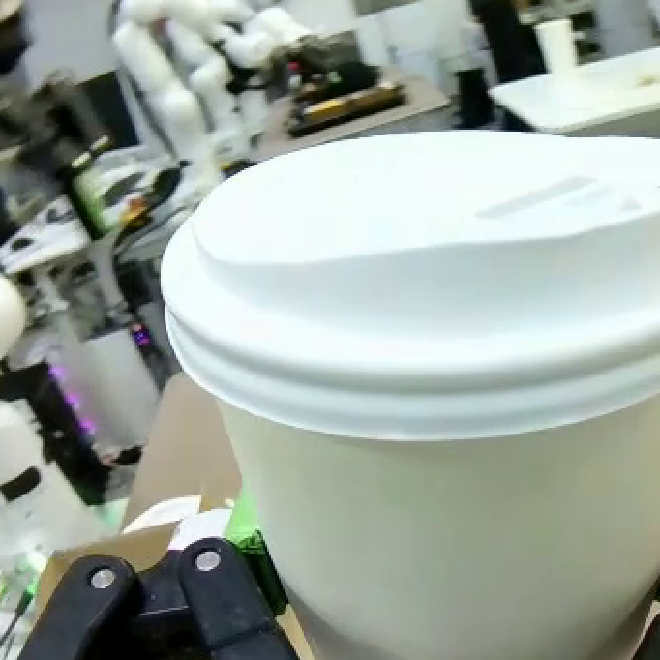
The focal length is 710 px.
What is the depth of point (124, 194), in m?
2.506
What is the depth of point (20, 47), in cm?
30.9
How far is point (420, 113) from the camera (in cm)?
198.0
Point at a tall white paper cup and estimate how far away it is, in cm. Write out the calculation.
Pixel: (554, 35)
Edge pixels: (553, 22), (562, 70)
Apparent size = √((562 - 553)² + (70 - 22)²) = 49 px
True size ≈ 13.9 cm
Distance from the camera = focal length × true size / apparent size = 710 × 13.9 / 49 = 201.4 cm
